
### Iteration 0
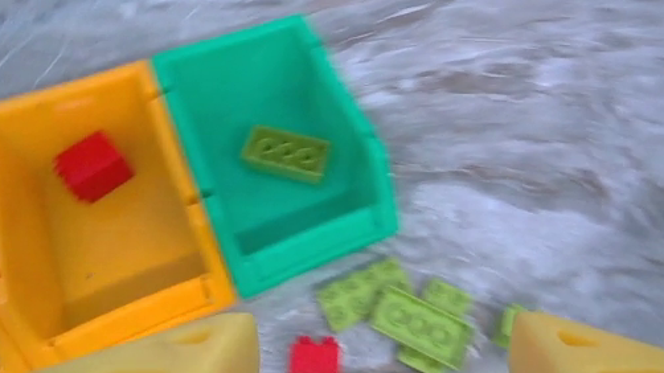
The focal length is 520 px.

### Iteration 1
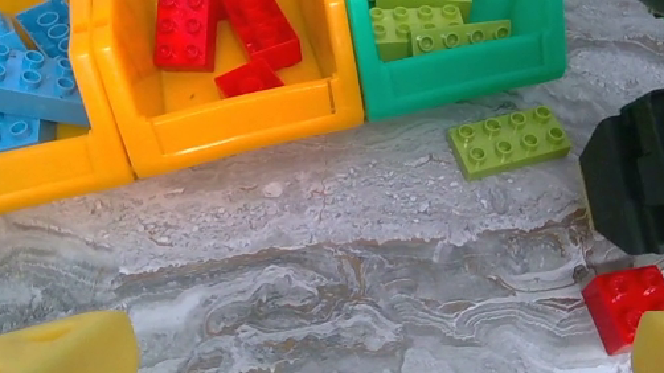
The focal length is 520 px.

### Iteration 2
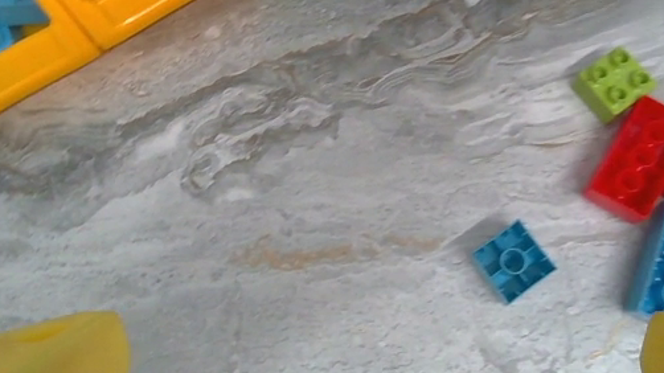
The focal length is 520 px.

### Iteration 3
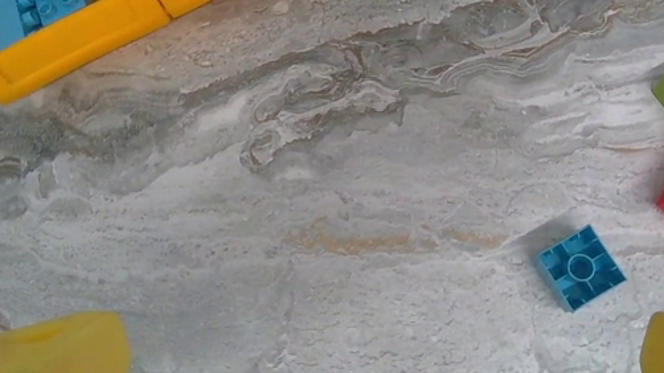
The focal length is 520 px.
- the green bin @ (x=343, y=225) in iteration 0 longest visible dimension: 18.4 centimeters
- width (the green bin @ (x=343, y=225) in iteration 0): 12.0 centimeters
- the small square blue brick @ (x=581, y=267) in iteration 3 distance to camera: 25.8 centimeters
